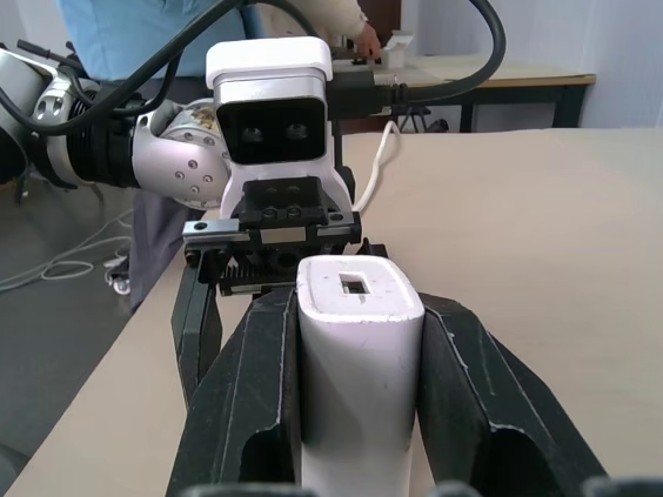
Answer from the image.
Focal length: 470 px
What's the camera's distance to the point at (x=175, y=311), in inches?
6.4 inches
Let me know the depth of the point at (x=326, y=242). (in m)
0.177 metres
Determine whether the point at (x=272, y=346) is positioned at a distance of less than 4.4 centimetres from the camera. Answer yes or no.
no
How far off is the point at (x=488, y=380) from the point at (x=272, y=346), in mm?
32 millimetres
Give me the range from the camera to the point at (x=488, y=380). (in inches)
2.5 inches
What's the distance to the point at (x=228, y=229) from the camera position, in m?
0.173 metres
